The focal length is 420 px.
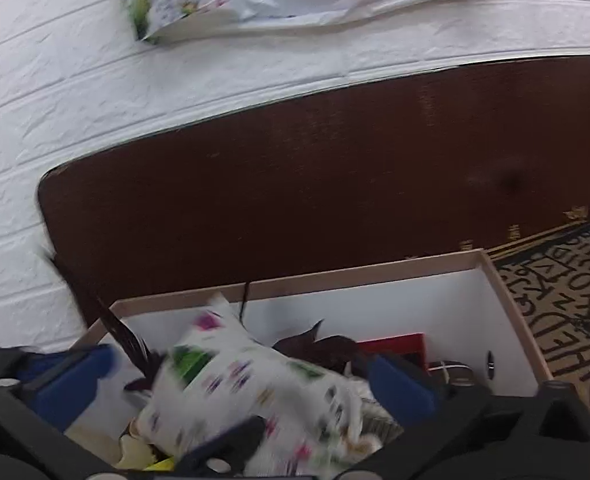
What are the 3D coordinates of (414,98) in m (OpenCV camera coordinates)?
(0.125, -0.144, 0.414)

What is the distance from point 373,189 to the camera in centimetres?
43.4

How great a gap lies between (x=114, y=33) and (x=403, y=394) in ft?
1.412

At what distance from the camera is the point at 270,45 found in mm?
407

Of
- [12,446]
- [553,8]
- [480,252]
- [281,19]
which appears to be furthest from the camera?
[553,8]

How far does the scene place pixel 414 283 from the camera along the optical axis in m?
0.284

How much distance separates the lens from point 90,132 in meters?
0.403

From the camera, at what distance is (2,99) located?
37.4cm

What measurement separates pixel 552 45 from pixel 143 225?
0.551 meters

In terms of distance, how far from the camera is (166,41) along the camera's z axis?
384mm

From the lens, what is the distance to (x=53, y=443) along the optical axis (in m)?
0.058

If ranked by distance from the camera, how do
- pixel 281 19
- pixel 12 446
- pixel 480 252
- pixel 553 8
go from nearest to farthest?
pixel 12 446, pixel 480 252, pixel 281 19, pixel 553 8

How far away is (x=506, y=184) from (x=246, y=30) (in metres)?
0.327

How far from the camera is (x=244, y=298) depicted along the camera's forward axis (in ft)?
0.999

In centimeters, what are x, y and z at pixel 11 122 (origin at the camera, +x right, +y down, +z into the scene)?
(-30.5, -13.4, 38.3)

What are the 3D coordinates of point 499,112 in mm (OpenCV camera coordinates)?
(231, -141, 426)

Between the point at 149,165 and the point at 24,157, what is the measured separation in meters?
0.150

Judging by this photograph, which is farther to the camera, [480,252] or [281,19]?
[281,19]

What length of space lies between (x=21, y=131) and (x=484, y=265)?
457 mm

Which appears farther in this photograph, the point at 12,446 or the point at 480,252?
the point at 480,252

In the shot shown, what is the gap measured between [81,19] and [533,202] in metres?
0.548

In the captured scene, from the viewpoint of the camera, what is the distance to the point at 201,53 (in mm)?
399

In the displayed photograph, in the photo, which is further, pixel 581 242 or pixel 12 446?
pixel 581 242
